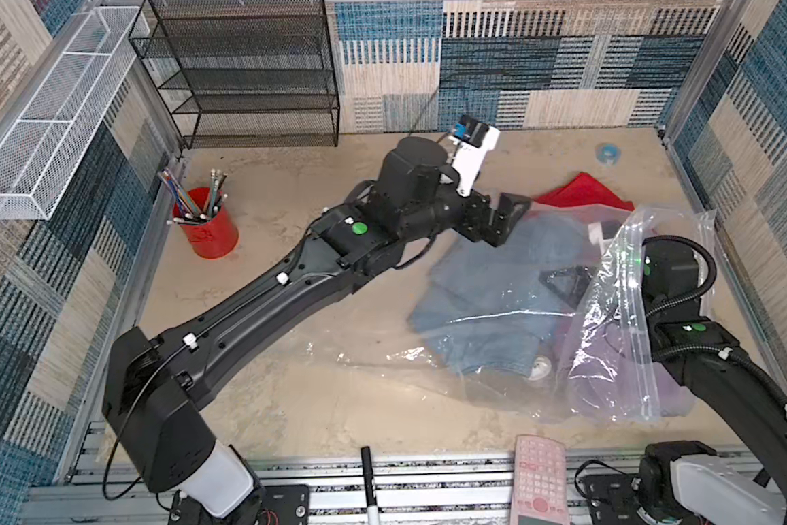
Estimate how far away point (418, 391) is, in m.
0.86
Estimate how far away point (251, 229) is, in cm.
106.9
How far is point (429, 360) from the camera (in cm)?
80.7
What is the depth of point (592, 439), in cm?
81.2
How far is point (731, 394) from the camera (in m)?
0.54
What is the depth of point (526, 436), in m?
0.81
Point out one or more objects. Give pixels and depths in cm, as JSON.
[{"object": "pink calculator", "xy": [539, 474], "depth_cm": 76.6}, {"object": "pens in cup", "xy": [190, 215], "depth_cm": 89.3}, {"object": "blue tape roll", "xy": [608, 153], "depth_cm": 118.8}, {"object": "red pen cup", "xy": [215, 236], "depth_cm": 98.3}]
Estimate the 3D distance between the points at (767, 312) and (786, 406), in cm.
56.9
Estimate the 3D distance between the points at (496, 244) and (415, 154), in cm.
17.3
